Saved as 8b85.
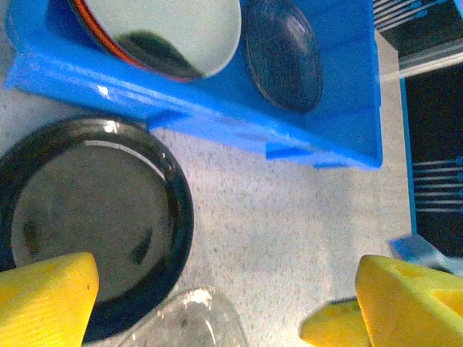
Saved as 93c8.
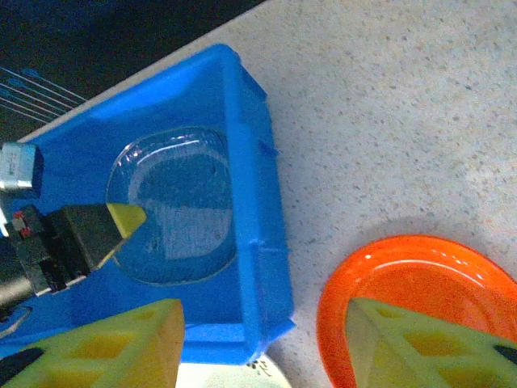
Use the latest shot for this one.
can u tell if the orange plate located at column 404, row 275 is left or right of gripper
In the photo, the orange plate located at column 404, row 275 is found to the right of the gripper.
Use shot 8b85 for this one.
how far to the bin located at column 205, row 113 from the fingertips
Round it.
Measured at the fingertips, my distance to the bin located at column 205, row 113 is 11 cm.
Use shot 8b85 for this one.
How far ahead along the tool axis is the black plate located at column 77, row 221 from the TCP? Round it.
Along the tool axis, the black plate located at column 77, row 221 sits beyond the tool tip by 10 cm.
